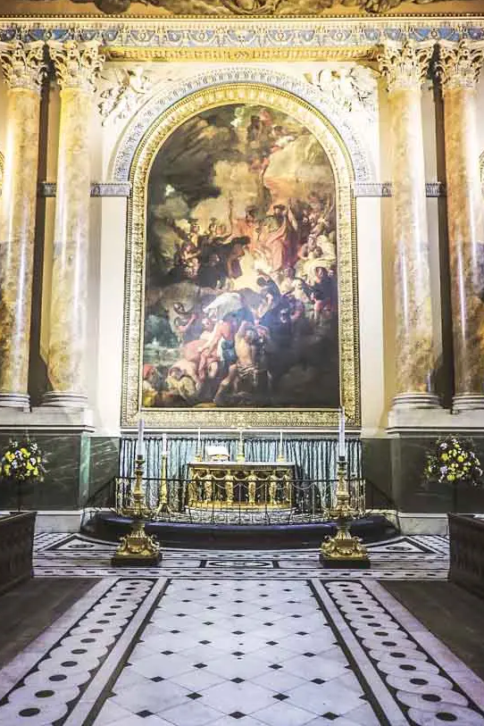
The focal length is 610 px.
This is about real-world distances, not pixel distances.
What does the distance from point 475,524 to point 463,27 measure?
11.0 metres

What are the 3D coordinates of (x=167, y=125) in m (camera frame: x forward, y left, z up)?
(13.23, 1.60, 5.09)

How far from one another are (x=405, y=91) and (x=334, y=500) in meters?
8.26

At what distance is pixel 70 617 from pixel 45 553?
358cm

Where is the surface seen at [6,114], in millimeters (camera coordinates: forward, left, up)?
(12965, 4941, 5211)

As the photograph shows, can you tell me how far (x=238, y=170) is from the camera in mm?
13075

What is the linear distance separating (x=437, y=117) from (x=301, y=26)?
11.2ft

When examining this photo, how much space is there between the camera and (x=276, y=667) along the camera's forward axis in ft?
13.6

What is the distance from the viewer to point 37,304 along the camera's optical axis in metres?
12.2

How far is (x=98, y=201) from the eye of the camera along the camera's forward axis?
42.3ft

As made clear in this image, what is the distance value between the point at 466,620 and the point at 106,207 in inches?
415

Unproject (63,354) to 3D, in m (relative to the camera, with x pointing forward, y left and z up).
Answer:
(11.69, 3.39, 0.17)

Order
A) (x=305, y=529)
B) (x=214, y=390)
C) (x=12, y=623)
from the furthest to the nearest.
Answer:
(x=214, y=390) > (x=305, y=529) > (x=12, y=623)

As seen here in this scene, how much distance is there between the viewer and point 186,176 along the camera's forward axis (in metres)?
13.1

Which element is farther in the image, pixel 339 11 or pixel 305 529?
pixel 339 11

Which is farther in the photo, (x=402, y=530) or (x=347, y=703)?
(x=402, y=530)

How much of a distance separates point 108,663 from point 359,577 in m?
3.65

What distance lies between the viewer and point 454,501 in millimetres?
10757

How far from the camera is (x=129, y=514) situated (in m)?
7.35

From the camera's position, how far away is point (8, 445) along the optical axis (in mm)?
10937

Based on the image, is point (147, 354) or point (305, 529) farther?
point (147, 354)

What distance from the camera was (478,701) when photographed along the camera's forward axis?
3595 millimetres

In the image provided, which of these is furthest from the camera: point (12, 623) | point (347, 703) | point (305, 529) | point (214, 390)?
point (214, 390)
